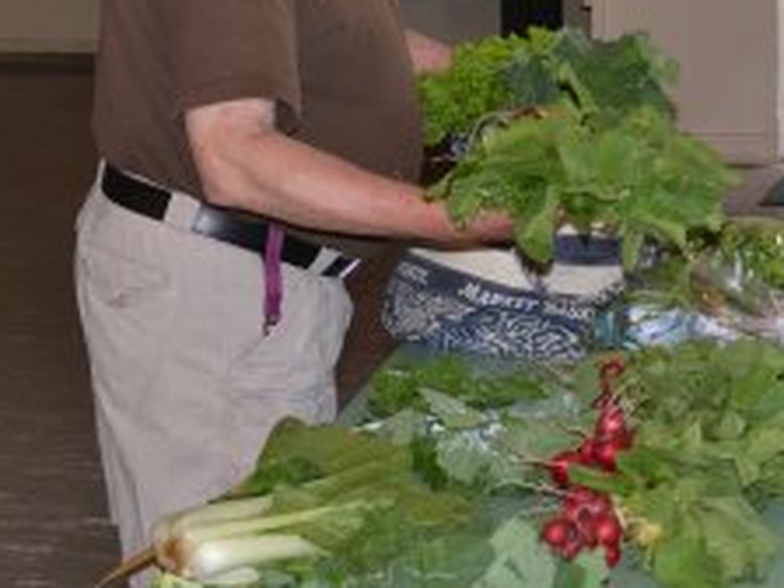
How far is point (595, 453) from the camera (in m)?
2.49
